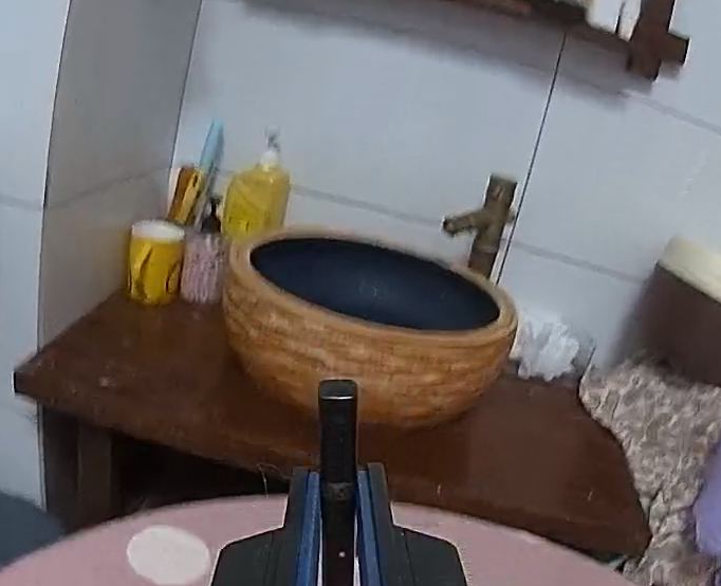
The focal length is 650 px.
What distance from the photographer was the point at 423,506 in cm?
67.6

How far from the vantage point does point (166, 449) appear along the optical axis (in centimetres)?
79.6

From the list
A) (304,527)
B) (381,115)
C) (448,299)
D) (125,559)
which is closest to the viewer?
(304,527)

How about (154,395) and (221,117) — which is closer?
(154,395)

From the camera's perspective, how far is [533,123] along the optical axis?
992 millimetres

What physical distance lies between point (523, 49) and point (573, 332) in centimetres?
47.5

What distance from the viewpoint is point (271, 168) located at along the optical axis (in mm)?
1001

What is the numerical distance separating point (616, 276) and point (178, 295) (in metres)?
0.727

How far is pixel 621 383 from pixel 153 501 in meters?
0.708

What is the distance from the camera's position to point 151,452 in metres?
0.797

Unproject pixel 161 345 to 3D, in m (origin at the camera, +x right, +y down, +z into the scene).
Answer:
(-0.265, 0.069, 0.835)

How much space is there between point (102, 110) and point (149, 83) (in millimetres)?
145

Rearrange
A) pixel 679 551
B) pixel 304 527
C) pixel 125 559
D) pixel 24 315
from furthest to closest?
1. pixel 24 315
2. pixel 679 551
3. pixel 125 559
4. pixel 304 527

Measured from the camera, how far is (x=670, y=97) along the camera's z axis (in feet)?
3.114

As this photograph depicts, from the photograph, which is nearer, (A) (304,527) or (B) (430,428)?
(A) (304,527)

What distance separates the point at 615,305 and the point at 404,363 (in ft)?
1.836

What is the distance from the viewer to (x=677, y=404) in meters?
0.857

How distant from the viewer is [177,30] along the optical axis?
36.29 inches

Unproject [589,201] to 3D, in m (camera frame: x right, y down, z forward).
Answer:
(0.378, -0.153, 1.020)

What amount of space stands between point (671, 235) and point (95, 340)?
92.3cm

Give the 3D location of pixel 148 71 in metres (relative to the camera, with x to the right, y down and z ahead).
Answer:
(-0.307, -0.327, 0.876)

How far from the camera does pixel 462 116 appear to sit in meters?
1.002
